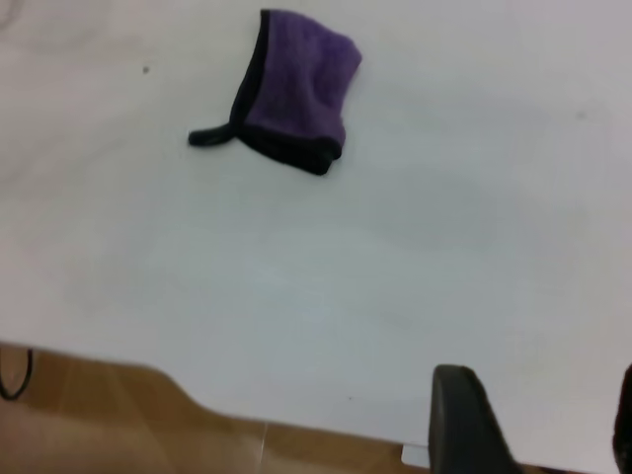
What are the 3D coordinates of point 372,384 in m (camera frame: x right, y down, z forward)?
(0.046, 0.106, 0.446)

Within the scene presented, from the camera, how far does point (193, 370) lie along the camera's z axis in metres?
0.449

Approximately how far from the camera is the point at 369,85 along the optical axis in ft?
1.719

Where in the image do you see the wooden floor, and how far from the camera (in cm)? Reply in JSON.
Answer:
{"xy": [119, 426], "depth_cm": 108.2}

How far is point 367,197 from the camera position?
1.614 feet

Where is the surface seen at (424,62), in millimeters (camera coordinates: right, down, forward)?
(100, -158, 531)

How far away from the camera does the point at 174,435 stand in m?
1.074

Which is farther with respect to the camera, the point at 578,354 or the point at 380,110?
the point at 380,110

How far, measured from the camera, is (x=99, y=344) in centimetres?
45.5

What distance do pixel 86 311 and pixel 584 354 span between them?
14.86 inches

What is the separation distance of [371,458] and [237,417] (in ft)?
1.956

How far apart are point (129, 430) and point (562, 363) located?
33.27 inches

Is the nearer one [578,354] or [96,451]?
[578,354]

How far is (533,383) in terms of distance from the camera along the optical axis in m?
0.447

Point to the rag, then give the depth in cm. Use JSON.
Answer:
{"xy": [291, 89], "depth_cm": 50.0}

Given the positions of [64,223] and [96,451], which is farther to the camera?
[96,451]

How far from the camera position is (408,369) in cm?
45.0

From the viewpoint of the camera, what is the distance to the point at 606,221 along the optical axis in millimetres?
486

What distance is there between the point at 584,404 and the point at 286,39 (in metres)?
0.370
